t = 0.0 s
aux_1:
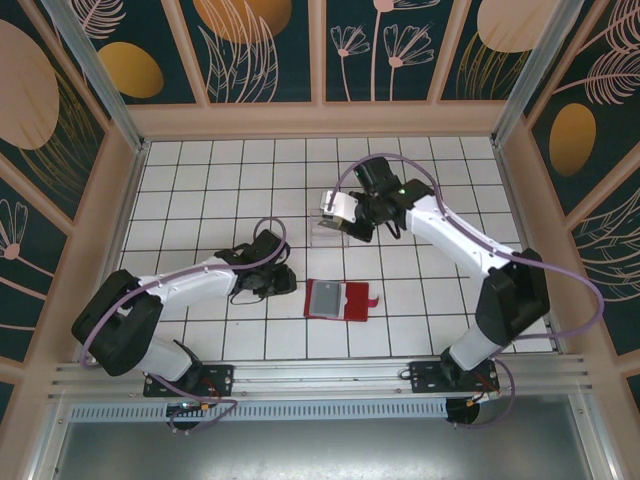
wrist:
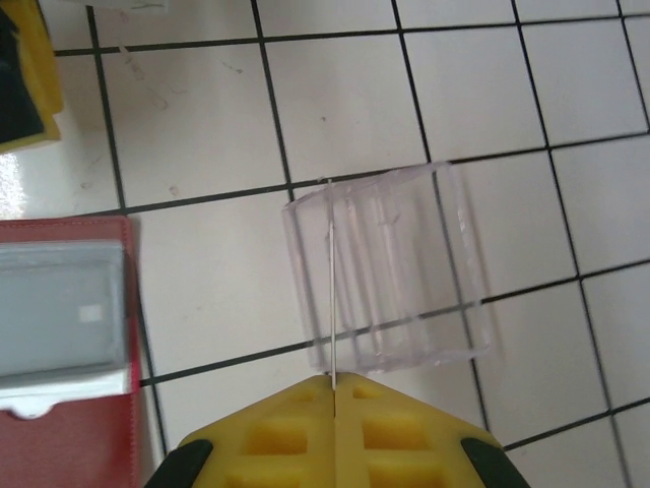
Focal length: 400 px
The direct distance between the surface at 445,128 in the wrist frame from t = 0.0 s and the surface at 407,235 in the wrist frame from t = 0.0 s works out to 3.3 in.
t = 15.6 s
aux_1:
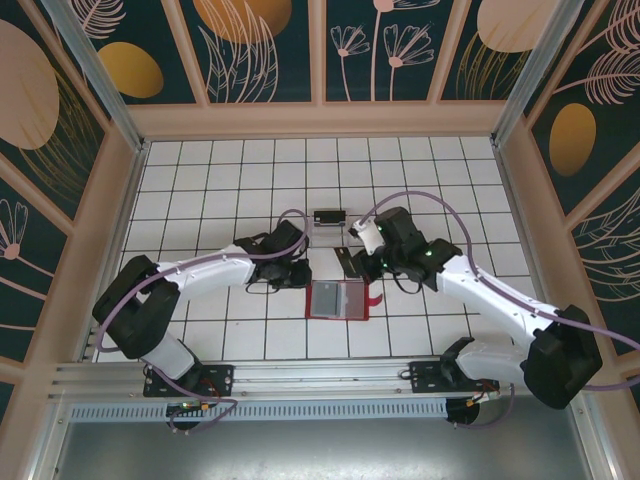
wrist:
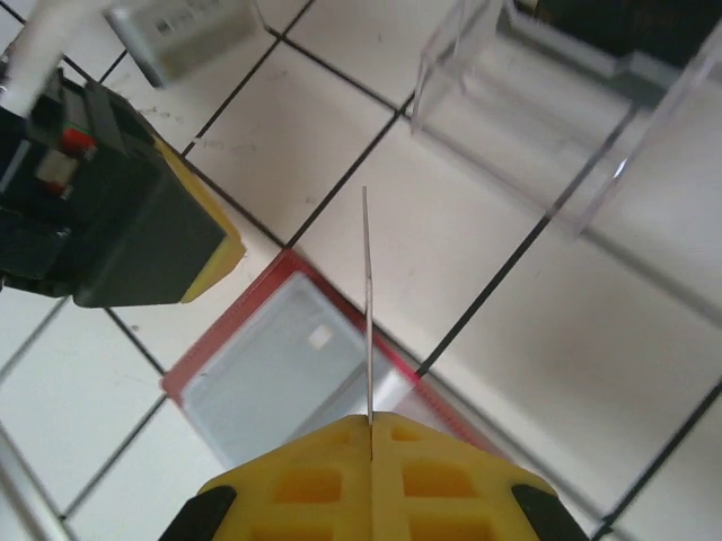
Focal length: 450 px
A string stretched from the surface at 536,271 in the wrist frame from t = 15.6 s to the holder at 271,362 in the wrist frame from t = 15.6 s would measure 5.5 in.
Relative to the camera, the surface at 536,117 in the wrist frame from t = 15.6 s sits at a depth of 9.1 in.
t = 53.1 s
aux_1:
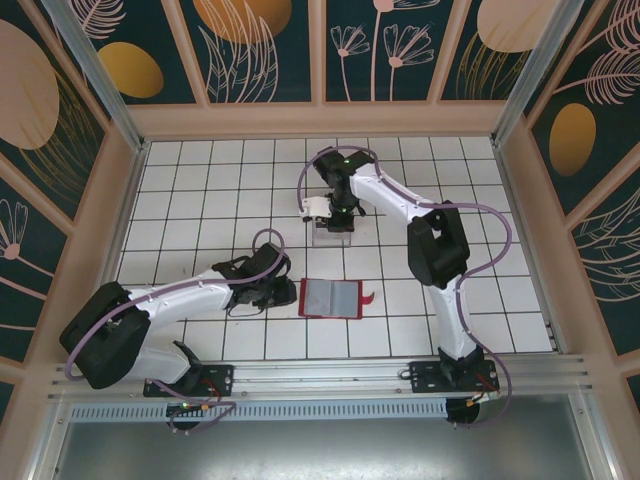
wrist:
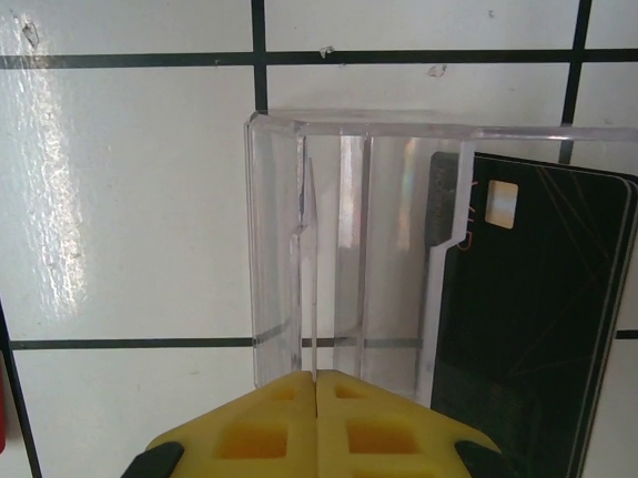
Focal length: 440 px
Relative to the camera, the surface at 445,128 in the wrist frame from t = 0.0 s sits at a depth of 11.2 in.
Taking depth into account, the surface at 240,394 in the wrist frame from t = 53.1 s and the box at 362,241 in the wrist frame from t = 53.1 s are 3.1 in apart.
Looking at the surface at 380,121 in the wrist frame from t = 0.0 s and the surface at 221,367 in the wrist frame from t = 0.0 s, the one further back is the surface at 380,121 in the wrist frame from t = 0.0 s.
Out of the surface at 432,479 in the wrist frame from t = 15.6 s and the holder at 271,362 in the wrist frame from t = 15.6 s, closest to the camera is the surface at 432,479 in the wrist frame from t = 15.6 s.
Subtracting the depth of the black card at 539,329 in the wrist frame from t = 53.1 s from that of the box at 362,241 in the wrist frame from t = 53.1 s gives 1.9 in.
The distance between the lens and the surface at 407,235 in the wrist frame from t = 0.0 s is 10.6 in.
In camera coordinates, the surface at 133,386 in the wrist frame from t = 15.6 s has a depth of 10.1 in.
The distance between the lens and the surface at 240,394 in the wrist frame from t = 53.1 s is 6.7 in.
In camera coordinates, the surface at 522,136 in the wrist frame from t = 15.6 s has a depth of 9.0 in.
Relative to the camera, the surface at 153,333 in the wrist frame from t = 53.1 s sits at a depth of 6.4 in.
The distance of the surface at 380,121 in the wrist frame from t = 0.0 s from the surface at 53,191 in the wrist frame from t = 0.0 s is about 8.1 in.
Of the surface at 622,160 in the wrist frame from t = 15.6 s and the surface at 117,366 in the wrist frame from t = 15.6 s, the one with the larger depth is the surface at 117,366 in the wrist frame from t = 15.6 s.
